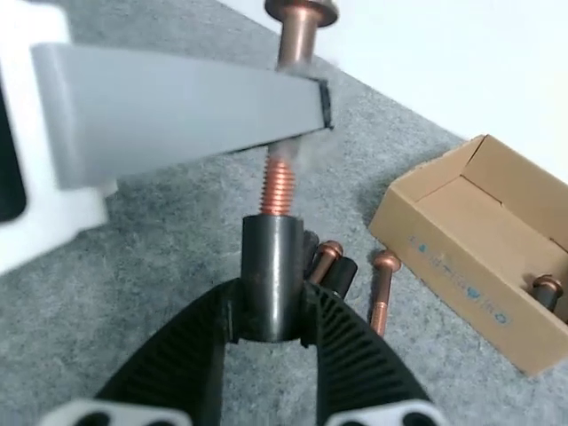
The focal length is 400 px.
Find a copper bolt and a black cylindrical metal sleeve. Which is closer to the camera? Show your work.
Copper bolt: pixel (387, 264), depth ≈ 30.0 cm
Black cylindrical metal sleeve: pixel (272, 239), depth ≈ 11.5 cm
Compare the depths: 11.5 < 30.0
Closer: black cylindrical metal sleeve
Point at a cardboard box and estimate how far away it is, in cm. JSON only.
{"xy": [476, 219], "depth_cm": 37.4}
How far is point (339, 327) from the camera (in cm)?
10.3
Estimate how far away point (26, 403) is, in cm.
19.9
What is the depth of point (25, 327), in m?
0.23
